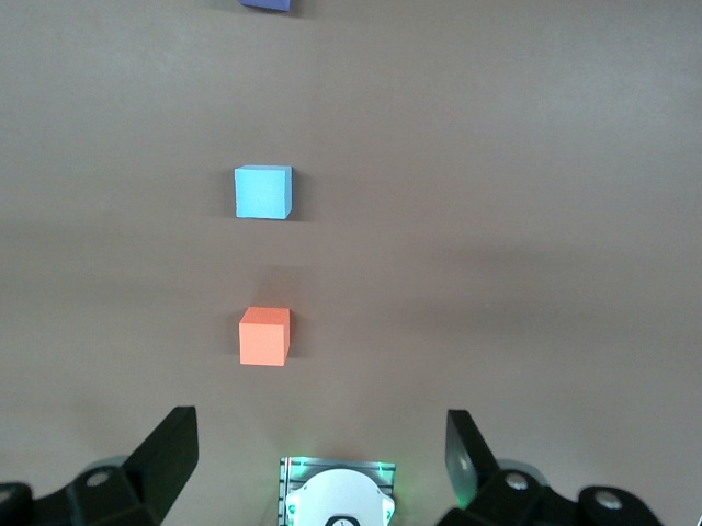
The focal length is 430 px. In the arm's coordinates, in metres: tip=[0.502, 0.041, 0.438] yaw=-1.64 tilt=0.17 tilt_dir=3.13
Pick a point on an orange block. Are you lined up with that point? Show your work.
Orange block: at (264, 326)
Spot straight below the gripper: (339, 219)
Gap right in the image ≈ -0.103 m
Gap up in the image ≈ -0.134 m
Image right, in the arm's axes = (cos(yaw), sin(yaw)) = (cos(-1.64), sin(-1.64)) = (-0.069, -0.998)
Image up, in the arm's axes = (-sin(yaw), cos(yaw)) = (0.998, -0.069)
Move = gap right × image right + gap up × image up = -0.103 × (-0.069, -0.998) + (-0.134) × (0.998, -0.069) = (-0.127, 0.112) m
New position = tip + move = (0.502, 0.041) + (-0.127, 0.112) = (0.375, 0.153) m
Distance to move = √((-0.127)² + 0.112²) = 0.169 m
Lined up (within 0.02 m)? 0.169 ≥ 0.02, so no
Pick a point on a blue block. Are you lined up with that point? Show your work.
Blue block: at (261, 186)
Spot straight below the gripper: (339, 219)
Gap right in the image ≈ -0.093 m
Gap up in the image ≈ 0.052 m
Image right, in the arm's axes = (cos(yaw), sin(yaw)) = (cos(-1.64), sin(-1.64)) = (-0.069, -0.998)
Image up, in the arm's axes = (-sin(yaw), cos(yaw)) = (0.998, -0.069)
Move = gap right × image right + gap up × image up = -0.093 × (-0.069, -0.998) + 0.052 × (0.998, -0.069) = (0.058, 0.089) m
New position = tip + move = (0.502, 0.041) + (0.058, 0.089) = (0.560, 0.130) m
Distance to move = √(0.058² + 0.089²) = 0.106 m
Lined up (within 0.02 m)? 0.106 ≥ 0.02, so no
